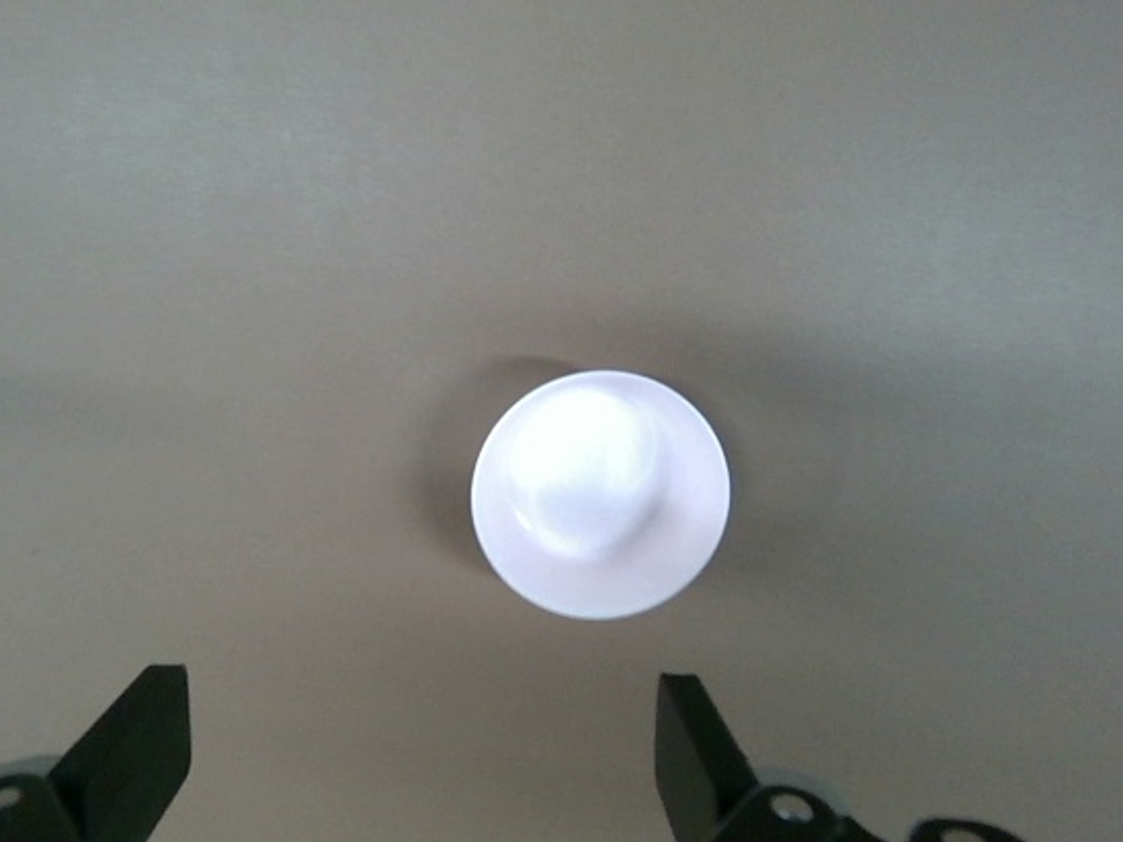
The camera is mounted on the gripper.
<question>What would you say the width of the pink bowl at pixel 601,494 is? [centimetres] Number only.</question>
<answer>12.2</answer>
